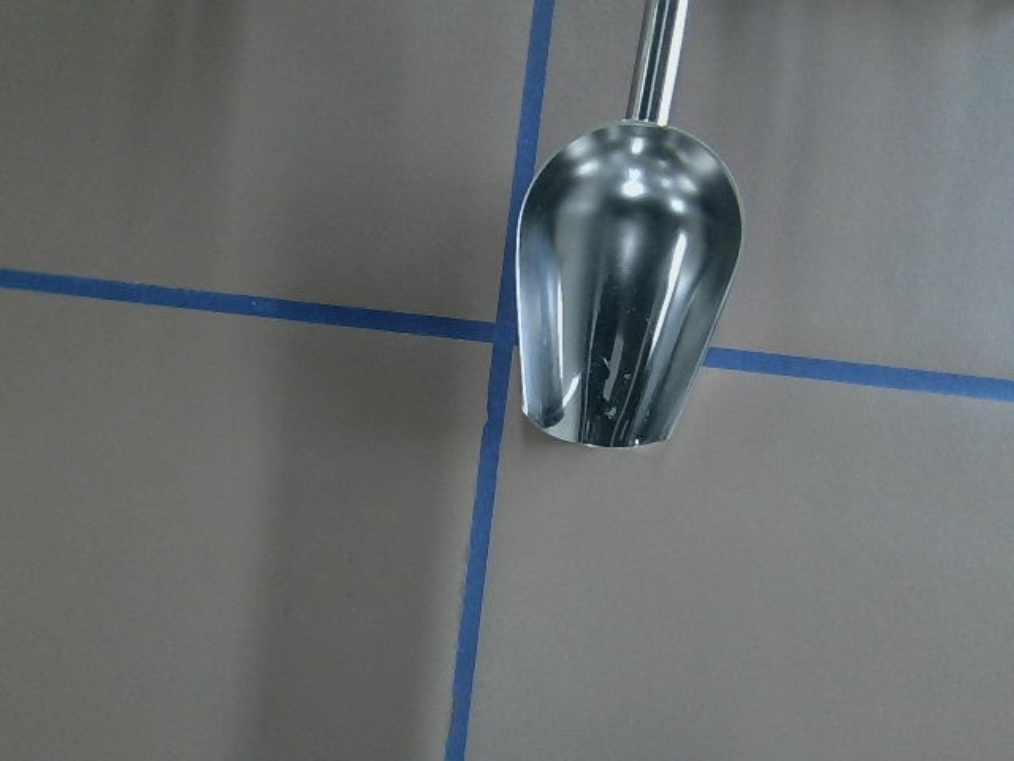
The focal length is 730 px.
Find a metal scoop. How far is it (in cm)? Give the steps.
Location: (625, 303)
Edge pixels: (520, 223), (740, 223)
Size in pixels = 740 - 520 = 220 px
Physical size: about 9.4 cm
Distance from the camera = focal length * physical size / size in pixels = 730 * 9.4 / 220 = 31.2 cm
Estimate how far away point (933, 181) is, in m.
0.347
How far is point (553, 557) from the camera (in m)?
0.362
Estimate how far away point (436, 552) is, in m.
0.365
